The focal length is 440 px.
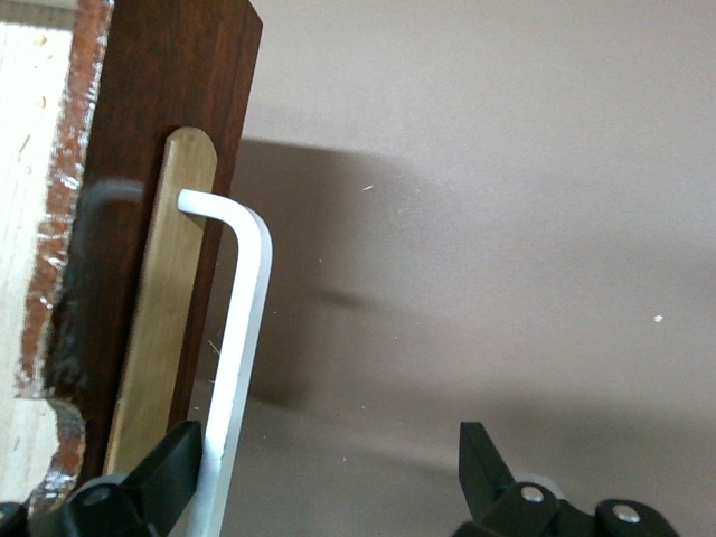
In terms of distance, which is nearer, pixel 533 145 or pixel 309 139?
pixel 533 145

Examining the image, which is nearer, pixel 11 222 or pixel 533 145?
pixel 11 222

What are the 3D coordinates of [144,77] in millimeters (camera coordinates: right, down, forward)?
(-63, -57, 125)

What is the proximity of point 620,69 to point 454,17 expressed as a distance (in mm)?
105

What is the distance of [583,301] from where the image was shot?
0.833ft

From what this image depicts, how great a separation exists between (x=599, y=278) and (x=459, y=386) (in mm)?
105

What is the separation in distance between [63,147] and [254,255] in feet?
0.18

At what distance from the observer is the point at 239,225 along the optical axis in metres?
0.14

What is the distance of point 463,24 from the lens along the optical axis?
0.892ft

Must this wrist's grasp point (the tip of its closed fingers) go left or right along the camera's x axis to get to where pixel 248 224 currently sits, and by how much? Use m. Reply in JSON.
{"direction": "left", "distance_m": 0.025}

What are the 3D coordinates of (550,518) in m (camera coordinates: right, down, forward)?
(0.042, 0.055, 0.096)

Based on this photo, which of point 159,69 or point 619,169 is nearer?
point 159,69

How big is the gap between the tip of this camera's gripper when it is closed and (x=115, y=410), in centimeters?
7.5

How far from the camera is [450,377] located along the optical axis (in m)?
0.27

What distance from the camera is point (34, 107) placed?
0.18m

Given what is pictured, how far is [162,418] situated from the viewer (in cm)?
15.6

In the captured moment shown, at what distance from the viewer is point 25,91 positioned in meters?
0.18

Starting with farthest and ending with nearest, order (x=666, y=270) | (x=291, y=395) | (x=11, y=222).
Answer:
(x=291, y=395) → (x=666, y=270) → (x=11, y=222)

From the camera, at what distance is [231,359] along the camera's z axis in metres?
0.14

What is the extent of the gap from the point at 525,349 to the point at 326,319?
0.12 metres

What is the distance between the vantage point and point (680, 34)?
24.8cm

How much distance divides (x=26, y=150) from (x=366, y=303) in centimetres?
18.9

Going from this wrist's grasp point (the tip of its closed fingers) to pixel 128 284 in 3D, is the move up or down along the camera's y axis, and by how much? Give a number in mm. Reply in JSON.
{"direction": "up", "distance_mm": 59}

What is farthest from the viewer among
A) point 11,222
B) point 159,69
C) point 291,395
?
point 291,395

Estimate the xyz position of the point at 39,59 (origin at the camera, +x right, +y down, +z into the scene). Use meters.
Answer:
(-0.137, -0.091, 0.183)

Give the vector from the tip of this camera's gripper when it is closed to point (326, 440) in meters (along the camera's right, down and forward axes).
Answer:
(-0.013, 0.047, 0.118)

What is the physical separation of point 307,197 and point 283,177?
2.2cm
